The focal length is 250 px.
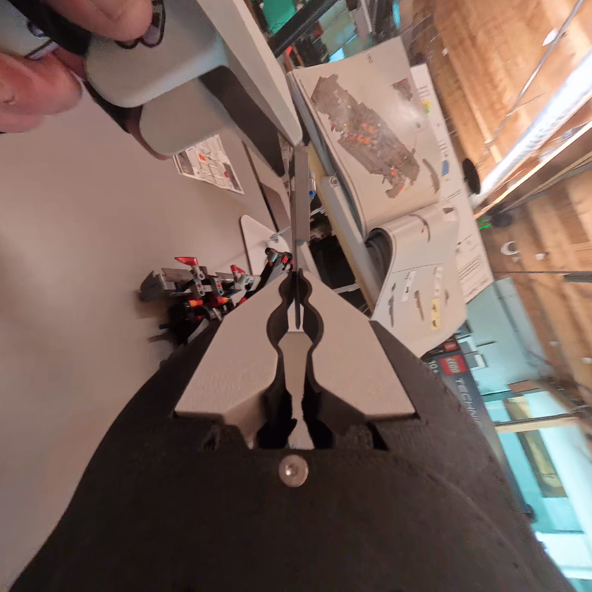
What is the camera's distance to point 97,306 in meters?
0.20

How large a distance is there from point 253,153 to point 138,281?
0.52 metres

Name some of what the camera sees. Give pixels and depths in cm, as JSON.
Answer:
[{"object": "thin grey panel", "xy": [300, 198], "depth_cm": 13.4}, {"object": "open manual", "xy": [401, 166], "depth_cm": 38.7}]

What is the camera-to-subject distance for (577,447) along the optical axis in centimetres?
494.9

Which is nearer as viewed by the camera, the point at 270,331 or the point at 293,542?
the point at 293,542

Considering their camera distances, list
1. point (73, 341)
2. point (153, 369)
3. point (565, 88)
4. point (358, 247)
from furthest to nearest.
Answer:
point (565, 88) > point (358, 247) > point (153, 369) > point (73, 341)

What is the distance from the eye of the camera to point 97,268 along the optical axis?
0.22 m

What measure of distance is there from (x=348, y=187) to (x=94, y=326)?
33.3 cm

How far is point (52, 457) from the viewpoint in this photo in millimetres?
153

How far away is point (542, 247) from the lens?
4.90m

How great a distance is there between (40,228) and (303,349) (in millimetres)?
393

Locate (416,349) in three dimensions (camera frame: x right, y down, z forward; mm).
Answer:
(220, 97, 456)

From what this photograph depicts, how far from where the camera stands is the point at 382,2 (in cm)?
493.3

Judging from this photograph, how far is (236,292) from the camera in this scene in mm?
336

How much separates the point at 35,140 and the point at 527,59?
5523 mm

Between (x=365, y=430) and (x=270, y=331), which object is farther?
(x=270, y=331)

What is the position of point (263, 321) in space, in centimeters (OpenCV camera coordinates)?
(-1.2, 1.0, 9.4)

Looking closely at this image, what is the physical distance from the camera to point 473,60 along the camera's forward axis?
14.977 ft
